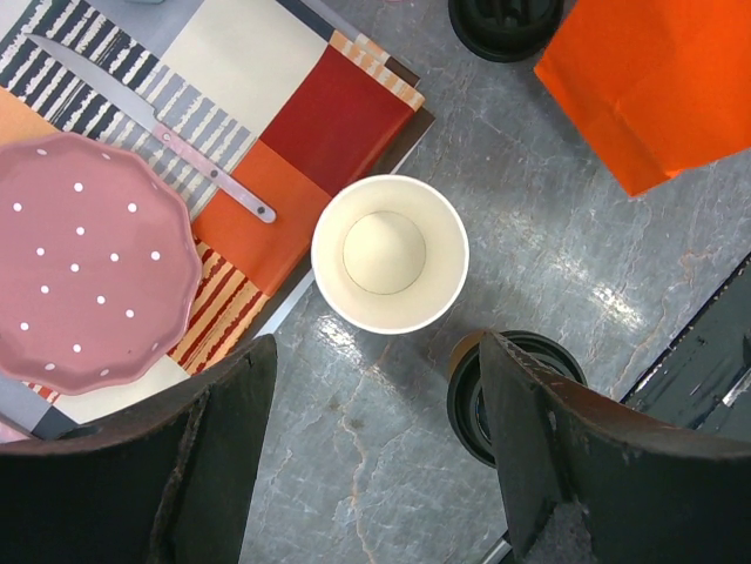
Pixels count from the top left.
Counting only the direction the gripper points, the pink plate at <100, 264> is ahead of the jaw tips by 16.0 centimetres.
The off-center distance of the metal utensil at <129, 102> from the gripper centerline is 19.6 centimetres to the left.
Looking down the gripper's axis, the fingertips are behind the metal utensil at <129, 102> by 25.6 centimetres.
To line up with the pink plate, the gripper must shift left.
